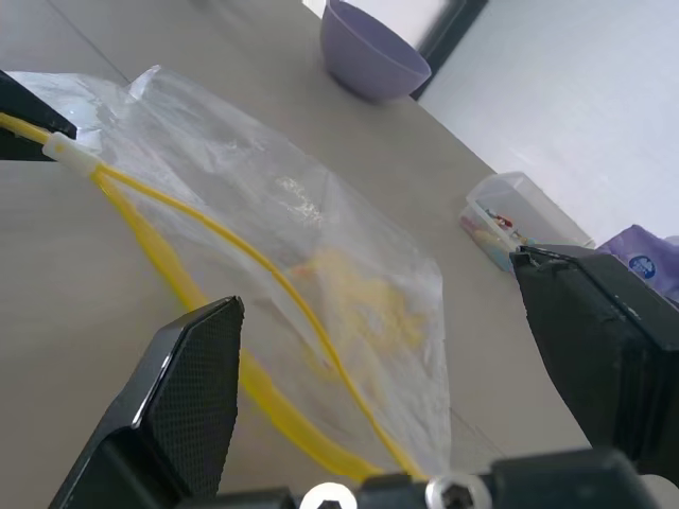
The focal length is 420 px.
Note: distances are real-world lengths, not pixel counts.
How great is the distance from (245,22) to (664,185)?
621 mm

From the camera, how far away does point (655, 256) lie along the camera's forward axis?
443 millimetres

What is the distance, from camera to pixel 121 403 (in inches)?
2.58

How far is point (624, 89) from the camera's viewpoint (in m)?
0.600

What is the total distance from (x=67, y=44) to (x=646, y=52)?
2.272 ft

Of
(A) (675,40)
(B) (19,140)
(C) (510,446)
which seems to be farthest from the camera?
(A) (675,40)

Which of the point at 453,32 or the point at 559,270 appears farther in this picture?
the point at 453,32

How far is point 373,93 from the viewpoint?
475 millimetres

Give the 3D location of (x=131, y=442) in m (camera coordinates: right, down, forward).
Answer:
(-0.030, 0.028, 0.061)

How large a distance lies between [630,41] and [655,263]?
0.347 m

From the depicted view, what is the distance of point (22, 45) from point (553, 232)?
44.4 centimetres

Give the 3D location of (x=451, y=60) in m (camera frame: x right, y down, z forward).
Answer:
(0.210, -0.343, 0.735)

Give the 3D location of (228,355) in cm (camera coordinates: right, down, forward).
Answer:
(-2.3, 2.2, 9.3)

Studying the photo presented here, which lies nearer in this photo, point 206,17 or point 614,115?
point 206,17

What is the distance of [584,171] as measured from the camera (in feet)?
2.164

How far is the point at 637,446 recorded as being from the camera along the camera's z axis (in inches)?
2.53

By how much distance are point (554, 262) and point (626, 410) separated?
2.9 cm

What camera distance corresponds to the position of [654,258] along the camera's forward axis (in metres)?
0.441

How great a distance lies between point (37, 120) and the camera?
0.130m

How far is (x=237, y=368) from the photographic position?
0.097 metres

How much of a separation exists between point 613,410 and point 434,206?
34.6 centimetres

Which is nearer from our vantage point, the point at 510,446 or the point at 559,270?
the point at 559,270

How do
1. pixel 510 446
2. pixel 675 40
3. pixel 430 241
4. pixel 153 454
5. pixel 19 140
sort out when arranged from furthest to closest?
1. pixel 675 40
2. pixel 430 241
3. pixel 510 446
4. pixel 19 140
5. pixel 153 454
